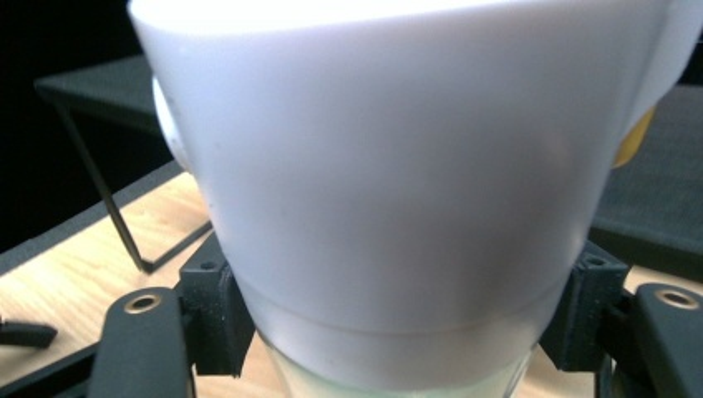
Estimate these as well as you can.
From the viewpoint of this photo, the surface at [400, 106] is 3.7cm away.
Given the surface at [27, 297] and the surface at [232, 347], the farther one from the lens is the surface at [27, 297].
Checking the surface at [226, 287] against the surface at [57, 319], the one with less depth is the surface at [226, 287].
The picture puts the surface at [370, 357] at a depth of 6.1cm.
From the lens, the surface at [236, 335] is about 7.4cm away.
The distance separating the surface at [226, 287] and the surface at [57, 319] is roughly 32.6cm.
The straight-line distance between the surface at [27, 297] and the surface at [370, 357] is 38.7cm.
